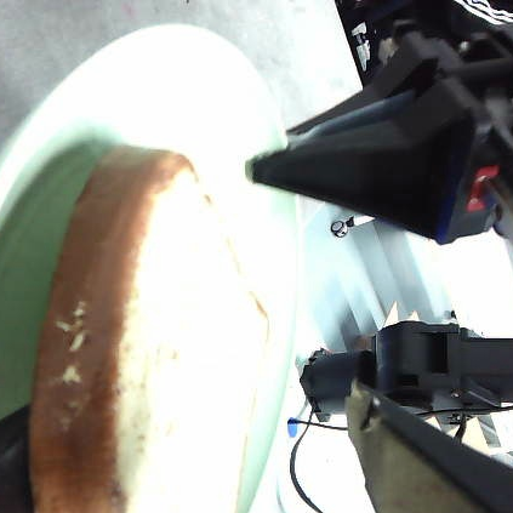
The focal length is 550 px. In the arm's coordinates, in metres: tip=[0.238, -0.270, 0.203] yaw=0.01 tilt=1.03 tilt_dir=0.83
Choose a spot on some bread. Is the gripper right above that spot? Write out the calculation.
Bread: pixel (150, 364)
Spot straight below the gripper: (206, 402)
Gap right in the picture ≈ -0.027 m
Gap up in the picture ≈ 0.005 m
Picture right, in the arm's axes = (cos(yaw), sin(yaw)) = (cos(0.01), sin(0.01)) = (1.000, 0.010)
Picture up, in the arm's axes = (-sin(yaw), cos(yaw)) = (-0.010, 1.000)
Move = gap right × picture right + gap up × picture up = -0.027 × (1.000, 0.010) + 0.005 × (-0.010, 1.000) = (-0.027, 0.005) m
Target = tip + move = (0.238, -0.270) + (-0.027, 0.005) = (0.211, -0.265) m
Length of the move = √((-0.027)² + 0.005²) = 0.027 m
Lined up (within 0.02 m)? 0.027 ≥ 0.02, so no
